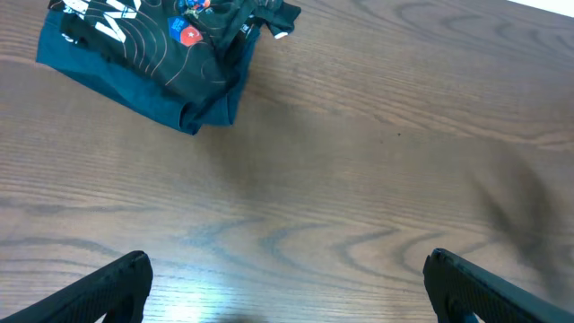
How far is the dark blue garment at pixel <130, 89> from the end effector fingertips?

~373 mm

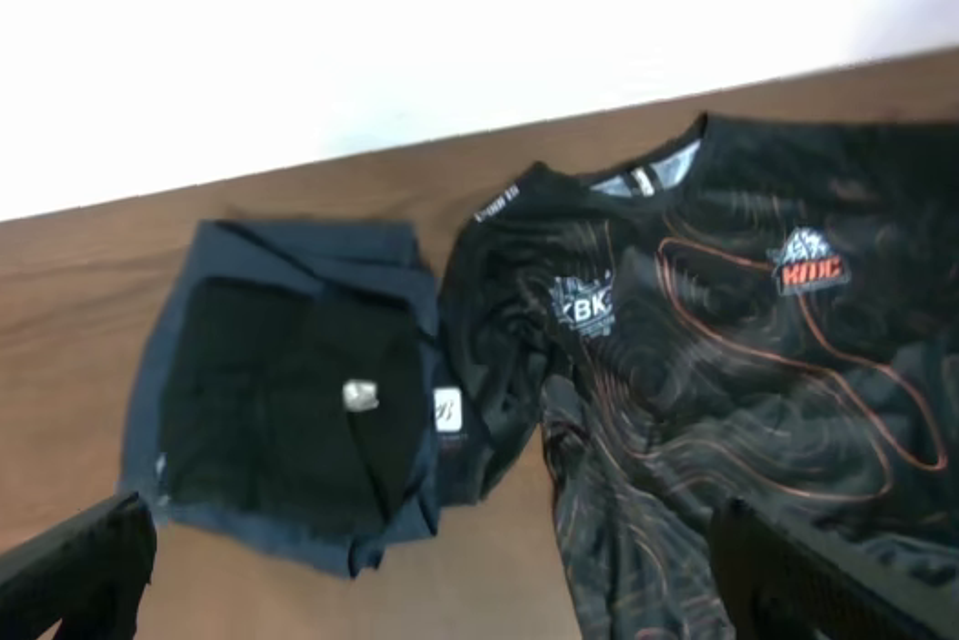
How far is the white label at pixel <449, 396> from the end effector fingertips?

~443 mm

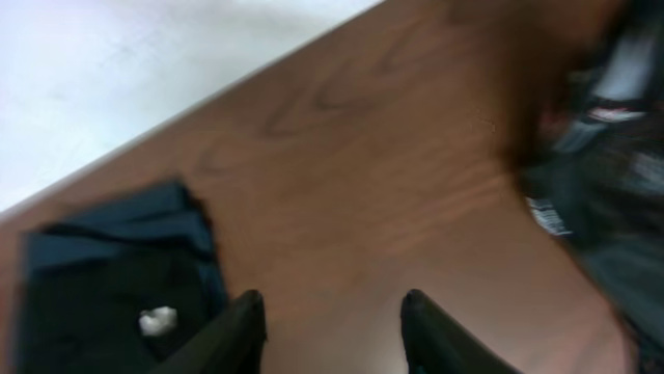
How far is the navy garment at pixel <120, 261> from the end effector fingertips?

~416 mm

